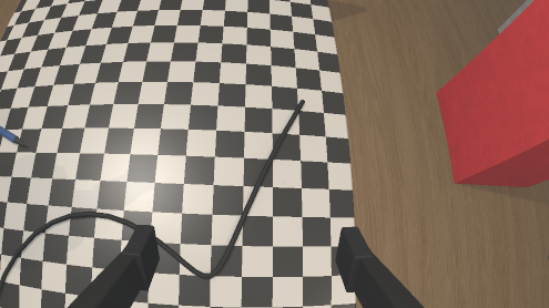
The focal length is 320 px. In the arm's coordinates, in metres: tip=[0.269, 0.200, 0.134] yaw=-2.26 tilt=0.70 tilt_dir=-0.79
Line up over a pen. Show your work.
Pen: at (2, 131)
Going straight down, the gripper lands at: (232, 258)
Gap right in the image ≈ -0.299 m
Gap up in the image ≈ 0.133 m
Image right, in the arm's axes = (cos(yaw), sin(yaw)) = (cos(-2.26), sin(-2.26)) = (-0.636, -0.772)
Image up, in the arm's axes = (-sin(yaw), cos(yaw)) = (0.772, -0.636)
Move = gap right × image right + gap up × image up = -0.299 × (-0.636, -0.772) + 0.133 × (0.772, -0.636) = (0.293, 0.146) m
Goal = tip + move = (0.269, 0.200) + (0.293, 0.146) = (0.562, 0.346) m
Length of the move = √(0.293² + 0.146²) = 0.327 m
Lined up before the move (within 0.02 m)? 0.327 ≥ 0.02, so no
